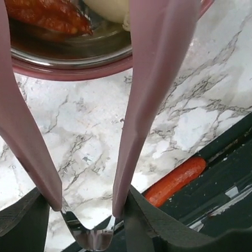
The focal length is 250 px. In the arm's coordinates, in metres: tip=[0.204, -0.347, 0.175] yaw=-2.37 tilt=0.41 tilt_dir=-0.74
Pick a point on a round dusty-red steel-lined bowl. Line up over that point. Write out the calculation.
Round dusty-red steel-lined bowl: pixel (83, 64)
Spot straight below the gripper: (95, 112)
Gap right in the image: about 0.000 m
Gap up in the image: about 0.070 m
Image right, in the arm's axes = (cos(yaw), sin(yaw)) = (cos(-2.37), sin(-2.37)) = (-0.717, -0.697)
Image up, in the arm's axes = (-sin(yaw), cos(yaw)) = (0.697, -0.717)
Move = gap right * image right + gap up * image up = 0.000 * (-0.717, -0.697) + 0.070 * (0.697, -0.717) = (0.049, -0.050) m
Goal = tip + move = (0.204, -0.347) + (0.049, -0.050) = (0.253, -0.397) m
Distance to move = sqrt(0.049^2 + (-0.050)^2) = 0.070 m
Lined up to begin with (within 0.02 m)? 0.070 >= 0.02, so no
